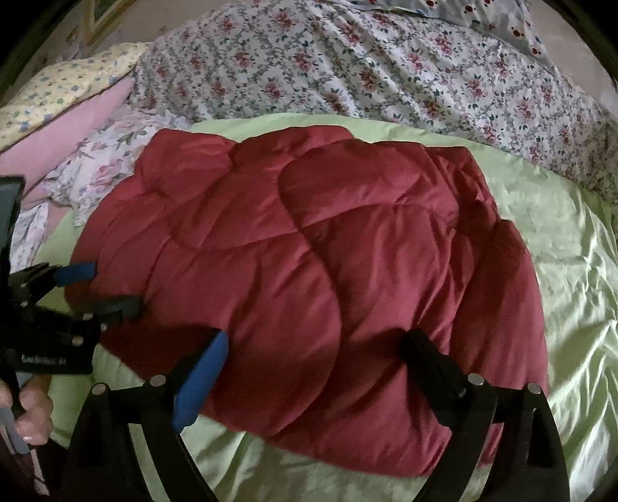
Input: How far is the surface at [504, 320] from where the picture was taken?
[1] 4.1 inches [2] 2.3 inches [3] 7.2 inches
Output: [1]
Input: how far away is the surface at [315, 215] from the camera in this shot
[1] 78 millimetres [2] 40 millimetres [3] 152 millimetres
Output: [3]
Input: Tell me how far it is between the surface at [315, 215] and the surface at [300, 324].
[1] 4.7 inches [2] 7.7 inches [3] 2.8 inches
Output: [3]
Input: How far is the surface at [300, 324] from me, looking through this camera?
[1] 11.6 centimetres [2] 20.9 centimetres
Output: [1]
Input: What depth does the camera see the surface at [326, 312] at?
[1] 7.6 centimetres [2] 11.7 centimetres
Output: [2]
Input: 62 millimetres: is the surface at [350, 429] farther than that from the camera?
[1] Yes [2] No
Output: [1]
